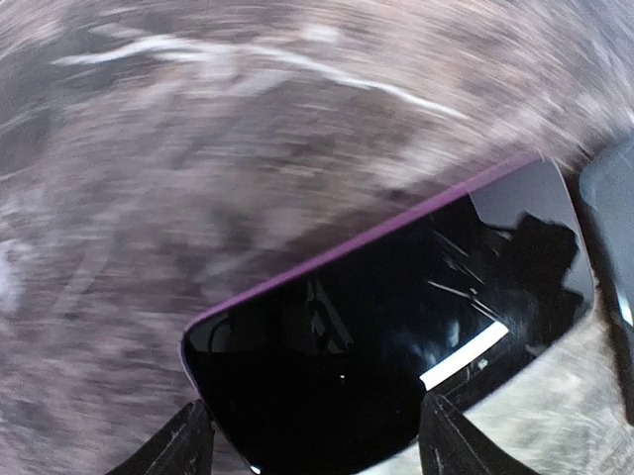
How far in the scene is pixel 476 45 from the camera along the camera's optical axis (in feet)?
0.384

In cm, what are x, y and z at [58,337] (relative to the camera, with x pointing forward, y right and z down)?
(9.6, -9.0, 3.6)

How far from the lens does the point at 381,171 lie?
109mm

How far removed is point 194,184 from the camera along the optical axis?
104 mm

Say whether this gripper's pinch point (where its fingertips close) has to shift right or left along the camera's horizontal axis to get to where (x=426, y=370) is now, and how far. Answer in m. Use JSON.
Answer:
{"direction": "right", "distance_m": 0.034}

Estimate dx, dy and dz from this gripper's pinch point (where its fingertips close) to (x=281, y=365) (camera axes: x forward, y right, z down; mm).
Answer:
(2, -10, -17)

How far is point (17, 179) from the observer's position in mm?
99

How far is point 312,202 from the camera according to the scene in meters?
0.106

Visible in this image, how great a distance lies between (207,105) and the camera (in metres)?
0.107

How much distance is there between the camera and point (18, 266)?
9.7 cm

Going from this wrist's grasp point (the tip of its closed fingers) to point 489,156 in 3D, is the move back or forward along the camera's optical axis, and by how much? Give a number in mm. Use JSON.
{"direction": "forward", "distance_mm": 20}

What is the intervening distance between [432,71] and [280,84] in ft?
0.191

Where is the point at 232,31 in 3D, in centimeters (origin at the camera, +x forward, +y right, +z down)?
(11.0, -2.9, -7.8)

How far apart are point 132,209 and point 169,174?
0.017 m

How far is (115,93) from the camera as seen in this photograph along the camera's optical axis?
0.105 metres

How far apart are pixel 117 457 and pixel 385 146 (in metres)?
0.148

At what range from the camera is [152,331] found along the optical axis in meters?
0.099

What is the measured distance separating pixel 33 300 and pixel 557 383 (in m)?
0.210

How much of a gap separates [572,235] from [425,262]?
0.066m

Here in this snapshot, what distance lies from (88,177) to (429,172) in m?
0.119

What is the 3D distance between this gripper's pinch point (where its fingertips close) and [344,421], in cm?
0.9

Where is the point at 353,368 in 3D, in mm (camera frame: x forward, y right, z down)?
(95, 13, 38)
